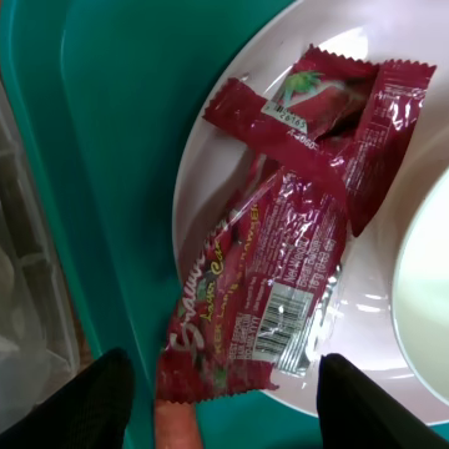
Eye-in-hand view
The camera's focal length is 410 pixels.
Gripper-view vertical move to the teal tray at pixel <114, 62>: up
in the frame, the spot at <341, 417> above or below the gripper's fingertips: below
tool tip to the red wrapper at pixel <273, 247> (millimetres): 63
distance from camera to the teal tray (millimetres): 149
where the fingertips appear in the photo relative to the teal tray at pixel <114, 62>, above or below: below
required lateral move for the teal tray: left
